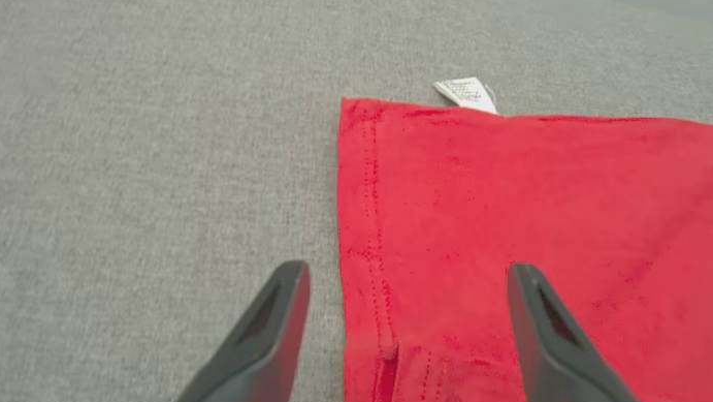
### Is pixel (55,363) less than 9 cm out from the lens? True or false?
false

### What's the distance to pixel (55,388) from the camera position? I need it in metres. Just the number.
0.163

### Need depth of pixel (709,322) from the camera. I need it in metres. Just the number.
0.201

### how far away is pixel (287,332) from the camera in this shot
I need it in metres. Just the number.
0.090

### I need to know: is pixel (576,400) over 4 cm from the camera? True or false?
true

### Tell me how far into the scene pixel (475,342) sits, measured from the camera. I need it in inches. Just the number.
7.2

